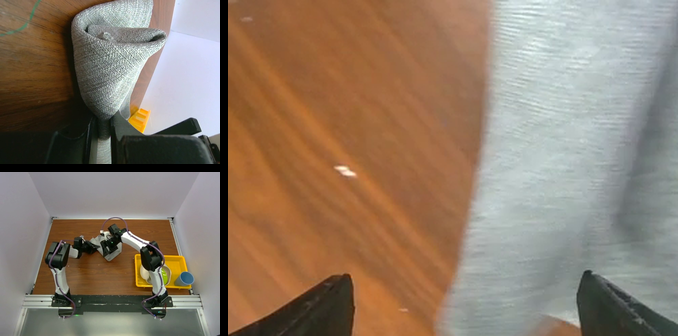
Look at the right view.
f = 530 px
What direction, left or right, puts the gripper in line with the napkin located at <673, 92>? Format: JSON Answer: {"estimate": "right"}
What depth would a depth sensor at the camera report for the napkin located at <673, 92> in m? Format: JSON Answer: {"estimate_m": 0.151}
